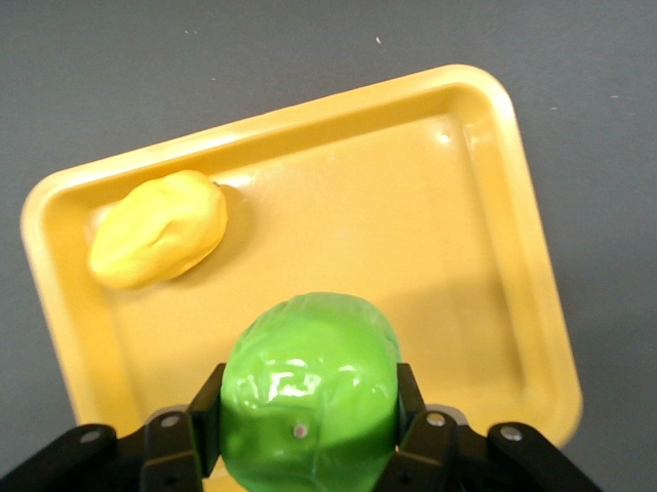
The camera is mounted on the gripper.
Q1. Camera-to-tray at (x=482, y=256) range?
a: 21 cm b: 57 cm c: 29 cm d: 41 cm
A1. c: 29 cm

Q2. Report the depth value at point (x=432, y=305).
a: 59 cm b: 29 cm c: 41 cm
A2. b: 29 cm

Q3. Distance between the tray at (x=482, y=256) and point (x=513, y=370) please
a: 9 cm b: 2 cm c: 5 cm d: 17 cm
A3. a: 9 cm

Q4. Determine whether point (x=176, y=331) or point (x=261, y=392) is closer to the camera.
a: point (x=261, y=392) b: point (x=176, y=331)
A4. a: point (x=261, y=392)

